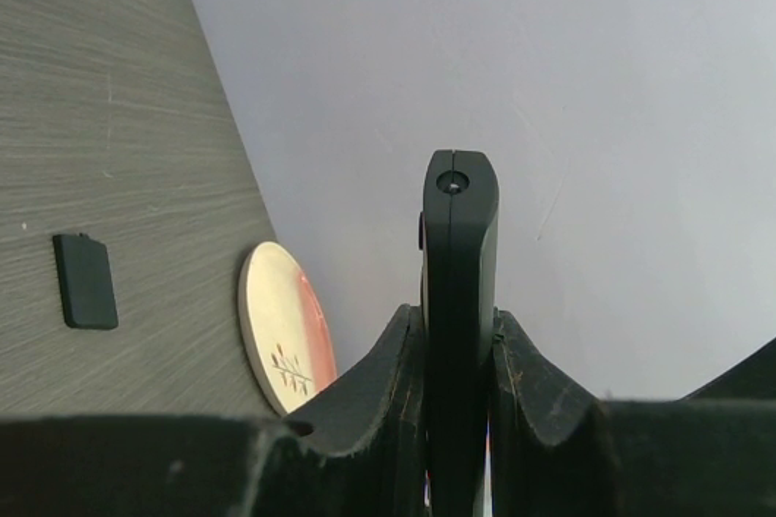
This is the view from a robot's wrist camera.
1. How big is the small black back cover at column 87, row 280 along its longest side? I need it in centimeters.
About 6.0 centimeters.
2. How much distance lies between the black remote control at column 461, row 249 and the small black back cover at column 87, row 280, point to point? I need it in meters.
About 0.338 meters.
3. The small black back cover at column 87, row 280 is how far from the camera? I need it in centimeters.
About 34.3 centimeters.
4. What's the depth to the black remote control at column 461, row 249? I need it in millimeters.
About 95 millimeters.
